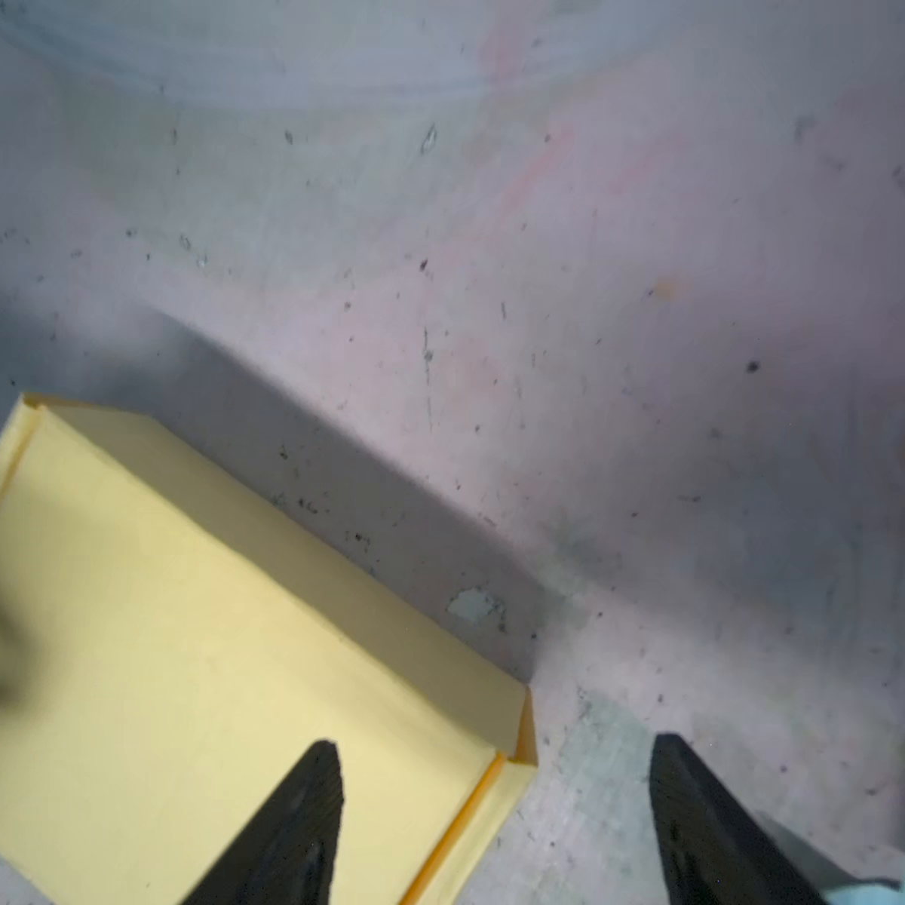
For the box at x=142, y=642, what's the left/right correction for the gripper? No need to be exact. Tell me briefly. That's 86 mm left.
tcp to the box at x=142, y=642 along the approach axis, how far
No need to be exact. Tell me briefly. Around 36 mm forward.
